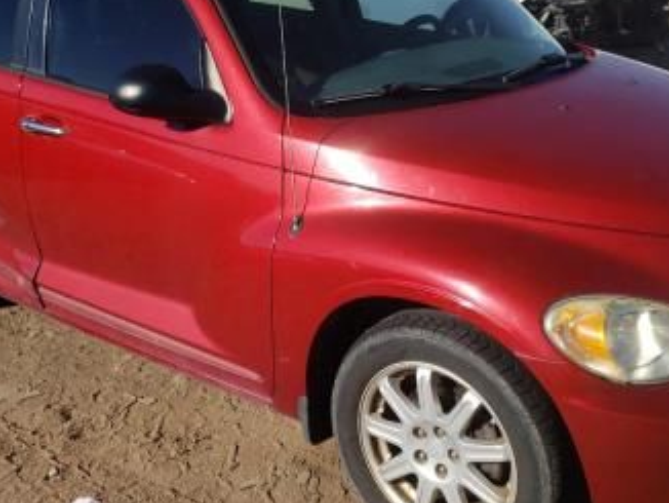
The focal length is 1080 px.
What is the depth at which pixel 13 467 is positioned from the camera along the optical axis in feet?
11.7

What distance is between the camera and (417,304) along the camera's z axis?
9.55 feet

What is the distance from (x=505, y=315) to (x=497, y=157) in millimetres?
501

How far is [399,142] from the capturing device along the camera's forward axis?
9.85 feet

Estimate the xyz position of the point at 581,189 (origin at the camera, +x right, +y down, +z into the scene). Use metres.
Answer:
(0.65, -0.16, 2.84)

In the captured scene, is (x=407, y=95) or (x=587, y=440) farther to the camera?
(x=407, y=95)

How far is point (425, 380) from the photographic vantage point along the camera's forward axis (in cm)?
289

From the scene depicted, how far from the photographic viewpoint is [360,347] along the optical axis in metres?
2.99

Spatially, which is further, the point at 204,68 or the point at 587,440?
the point at 204,68

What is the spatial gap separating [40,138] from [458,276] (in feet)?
5.53

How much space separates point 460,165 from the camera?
115 inches

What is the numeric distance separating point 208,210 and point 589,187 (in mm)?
1134

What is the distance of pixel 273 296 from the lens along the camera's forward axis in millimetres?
3138

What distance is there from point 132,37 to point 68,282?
908 mm

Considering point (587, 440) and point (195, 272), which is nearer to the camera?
point (587, 440)

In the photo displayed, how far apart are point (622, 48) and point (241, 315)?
7161 mm

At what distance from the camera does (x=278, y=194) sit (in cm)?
310

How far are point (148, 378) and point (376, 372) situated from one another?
146 cm

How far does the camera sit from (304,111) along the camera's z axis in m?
3.15

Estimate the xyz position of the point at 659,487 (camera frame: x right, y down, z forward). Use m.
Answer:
(0.80, 0.58, 2.66)

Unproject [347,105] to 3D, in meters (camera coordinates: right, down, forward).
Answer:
(0.04, -0.43, 3.19)
